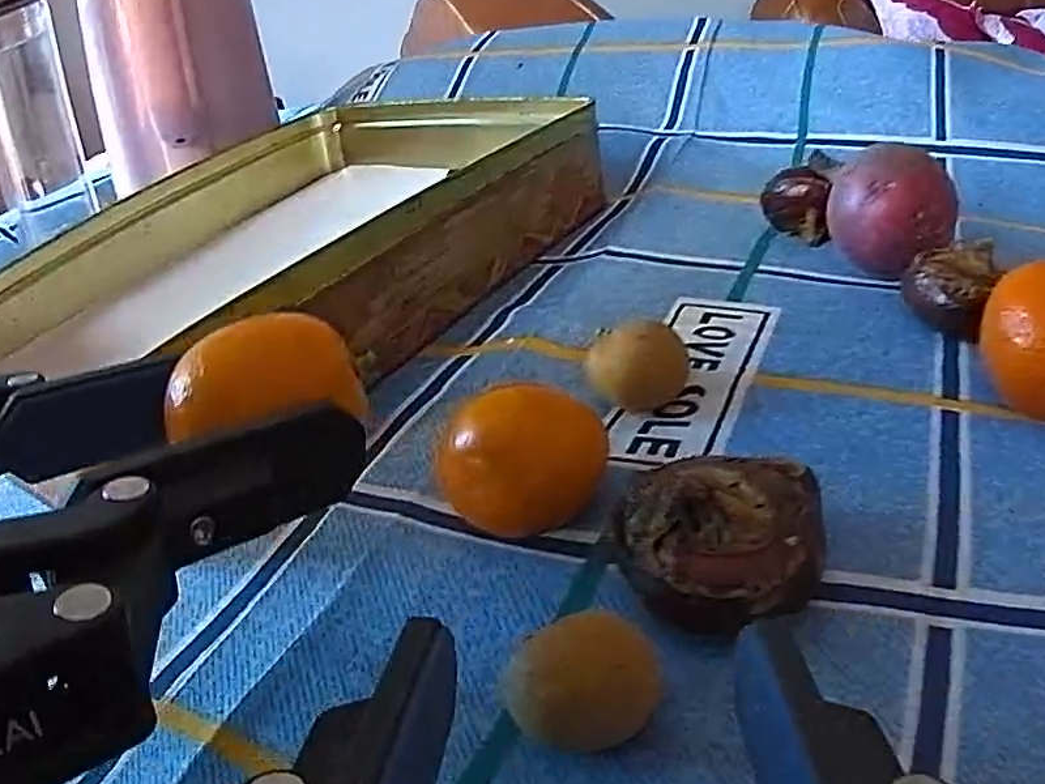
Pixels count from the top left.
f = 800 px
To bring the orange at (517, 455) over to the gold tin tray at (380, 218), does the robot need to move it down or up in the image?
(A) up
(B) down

(A) up

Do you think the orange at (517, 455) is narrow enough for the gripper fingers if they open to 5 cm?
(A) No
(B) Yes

(B) Yes

